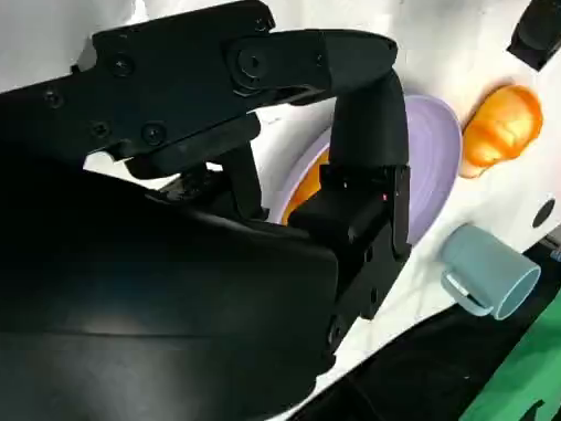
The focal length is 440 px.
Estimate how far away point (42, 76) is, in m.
0.186
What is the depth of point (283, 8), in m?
0.241
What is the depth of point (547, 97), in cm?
49.9
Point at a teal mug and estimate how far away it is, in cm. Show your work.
Location: (484, 269)
Endpoints: (443, 249), (522, 301)
Span in the image = √((522 − 443)² + (301 − 249)²) = 95 px
Physical span ≈ 10.8 cm
Depth = focal length × physical span / span in the image = 440 × 10.8 / 95 = 50.0 cm
